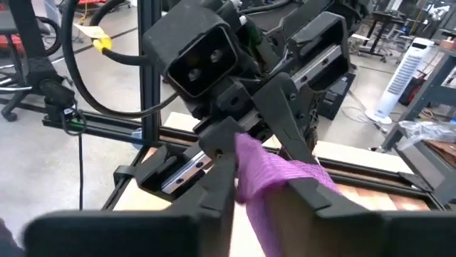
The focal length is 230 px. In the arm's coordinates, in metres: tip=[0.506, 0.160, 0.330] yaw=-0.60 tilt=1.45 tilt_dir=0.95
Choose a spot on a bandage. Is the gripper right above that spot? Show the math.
Bandage: pixel (274, 175)
Spot straight below the gripper: below the picture
Gap right in the picture ≈ 0.005 m
Gap up in the picture ≈ -0.021 m (measured parallel to the ground, though from here the point appears above the landing spot)
Picture right, in the arm's axes = (cos(yaw), sin(yaw)) = (cos(-0.60), sin(-0.60)) = (0.825, -0.565)
Picture up, in the arm's axes = (-sin(yaw), cos(yaw)) = (0.565, 0.825)
Move = gap right × picture right + gap up × picture up = 0.005 × (0.825, -0.565) + (-0.021) × (0.565, 0.825) = (-0.008, -0.020) m
Goal = tip + move = (0.506, 0.160) + (-0.008, -0.020) = (0.498, 0.140) m
Distance to move = √((-0.008)² + (-0.020)²) = 0.022 m
Lined up (within 0.02 m)? 0.022 ≥ 0.02, so no
